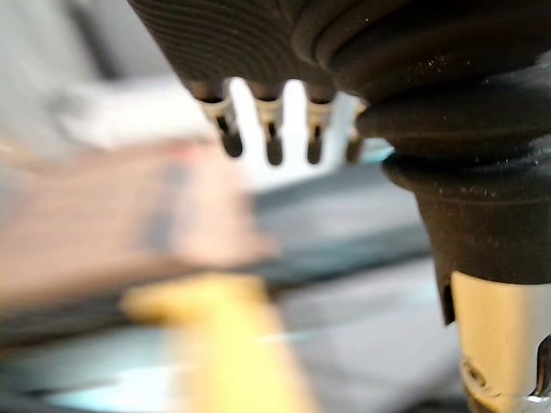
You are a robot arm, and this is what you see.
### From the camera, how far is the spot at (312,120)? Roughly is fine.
15 centimeters

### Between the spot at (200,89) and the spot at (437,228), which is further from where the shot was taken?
the spot at (200,89)

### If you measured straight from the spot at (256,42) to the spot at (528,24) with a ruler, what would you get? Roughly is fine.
6 centimeters

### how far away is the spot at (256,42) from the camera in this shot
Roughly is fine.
7 centimeters

